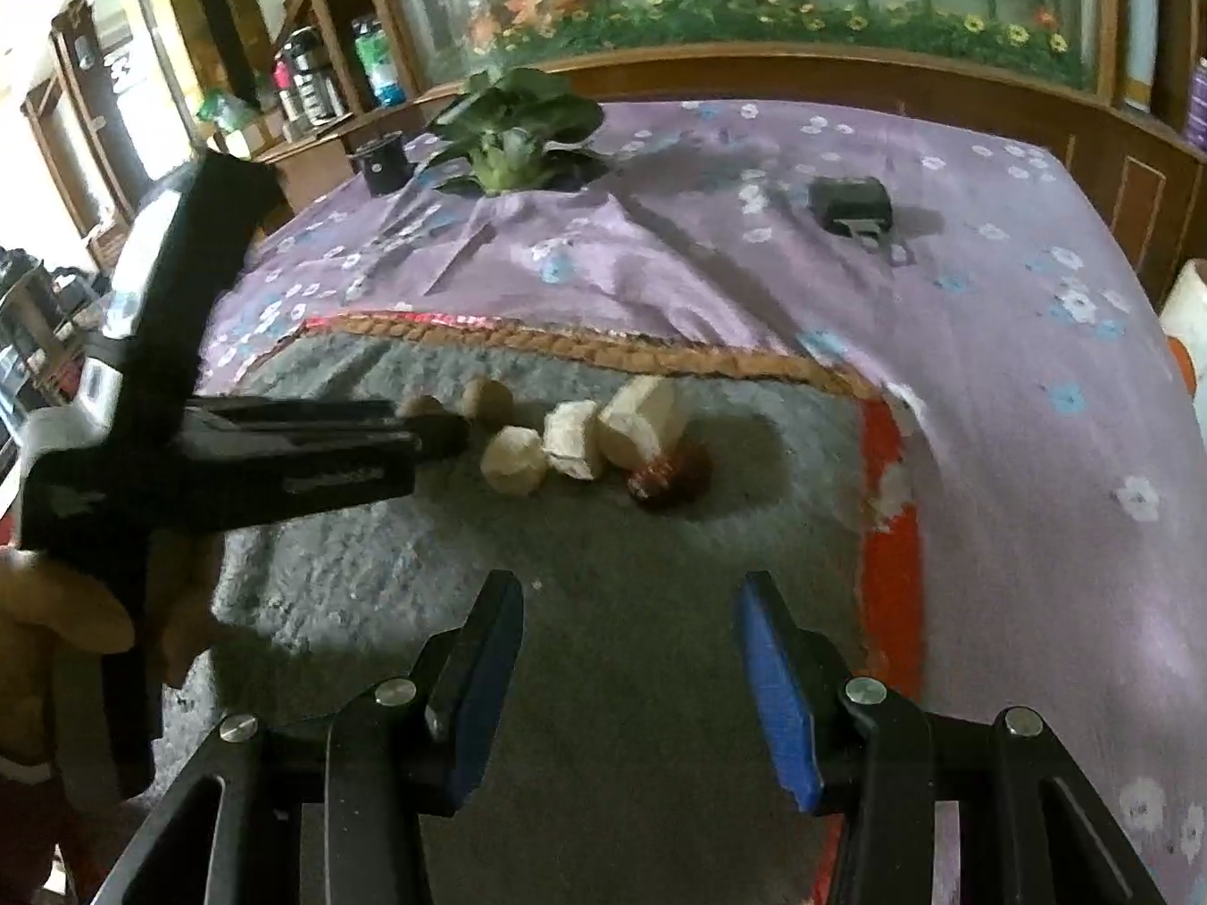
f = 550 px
Q1. If the camera were focused on the green leafy plant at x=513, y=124, would switching to the brown ball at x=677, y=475 mean focusing farther away?
(a) no (b) yes
A1. a

Q2. Would a rightward swipe starting at the dark cup, as seen by the camera, head toward the brown ball?
(a) no (b) yes
A2. b

Q3. In a left-right flipped copy of this picture, which side would the brown ball be on relative to the dark cup, right or left?
(a) right (b) left
A3. b

Q4. Looking from the bottom of the picture upward, is the brown ball seen earlier than the green leafy plant?
(a) yes (b) no
A4. a

Q5. In 'the dark cup is ___ the camera than the brown ball', which phrase, farther from or closer to, would make the sentence right?
(a) farther from (b) closer to
A5. a

